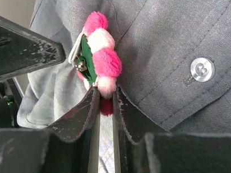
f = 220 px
I'm about to grab the pale button at 202,69. How wide is it? Report lengths in centimetres. 1.1
Looking at this photo, is the pale button at 202,69 or the brooch at 99,56 farther from where the picture was taken? brooch
